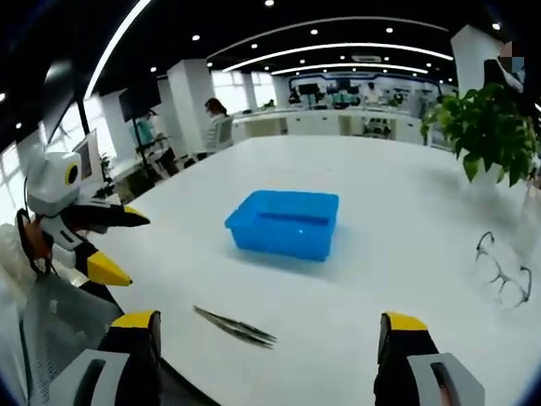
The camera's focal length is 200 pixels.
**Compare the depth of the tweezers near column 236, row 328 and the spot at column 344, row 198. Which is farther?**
spot at column 344, row 198

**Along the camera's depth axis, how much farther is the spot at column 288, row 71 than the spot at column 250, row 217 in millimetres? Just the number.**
5141

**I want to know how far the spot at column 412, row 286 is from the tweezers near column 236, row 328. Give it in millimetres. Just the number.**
236

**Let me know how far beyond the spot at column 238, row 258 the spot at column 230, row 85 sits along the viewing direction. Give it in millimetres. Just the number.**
4837

